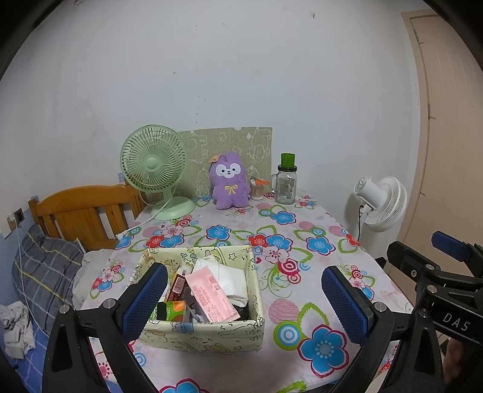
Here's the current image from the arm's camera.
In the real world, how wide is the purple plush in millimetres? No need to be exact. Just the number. 122
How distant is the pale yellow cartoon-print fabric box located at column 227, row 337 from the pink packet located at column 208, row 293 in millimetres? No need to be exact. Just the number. 67
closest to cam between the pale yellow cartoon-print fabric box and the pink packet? pale yellow cartoon-print fabric box
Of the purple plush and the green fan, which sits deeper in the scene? purple plush
